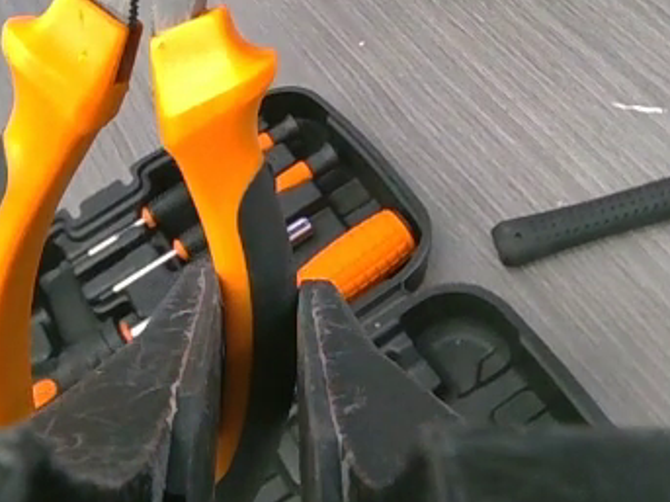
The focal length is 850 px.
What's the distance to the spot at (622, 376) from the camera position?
36.7 cm
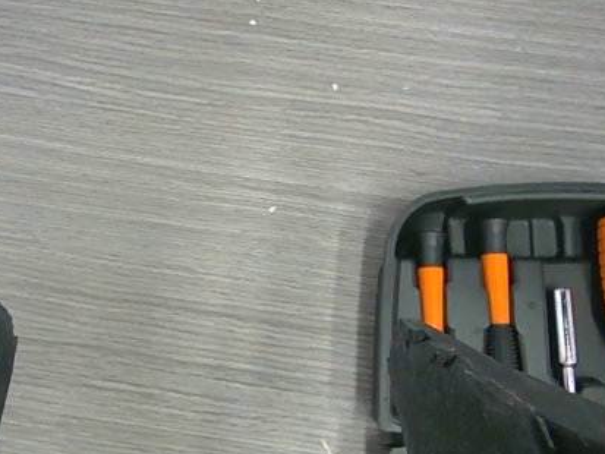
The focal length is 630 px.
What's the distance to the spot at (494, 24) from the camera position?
35.3 cm
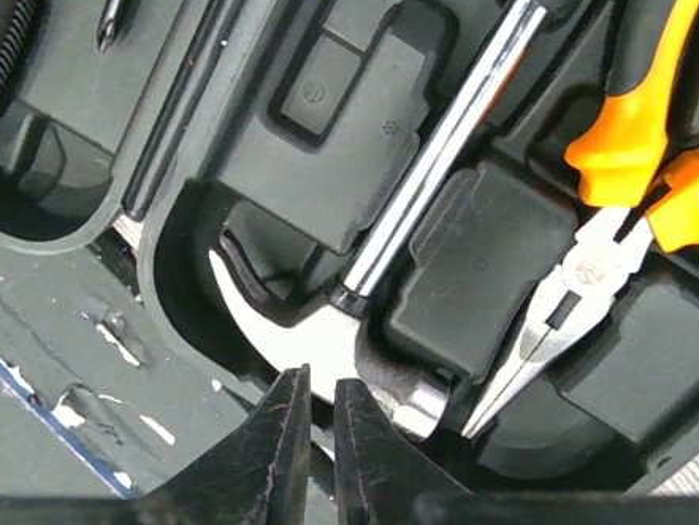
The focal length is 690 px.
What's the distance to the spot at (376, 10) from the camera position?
15.9 cm
